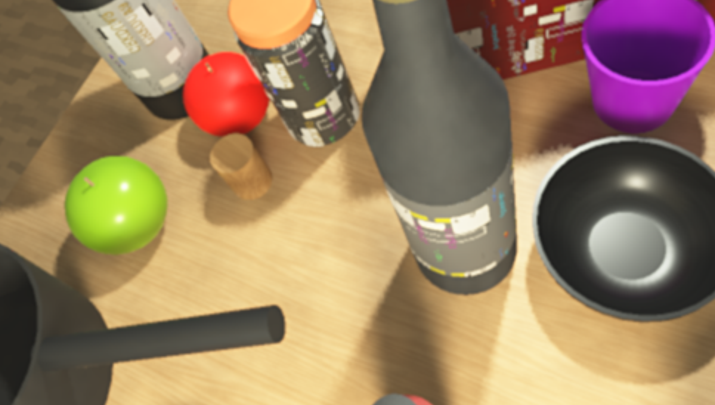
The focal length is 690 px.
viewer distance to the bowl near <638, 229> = 49 centimeters
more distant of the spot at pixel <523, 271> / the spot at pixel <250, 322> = The spot at pixel <523, 271>
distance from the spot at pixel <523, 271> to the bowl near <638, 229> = 8 centimeters
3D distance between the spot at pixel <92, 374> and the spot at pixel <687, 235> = 43 centimeters
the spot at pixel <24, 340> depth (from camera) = 56 centimeters
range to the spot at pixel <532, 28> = 52 centimeters
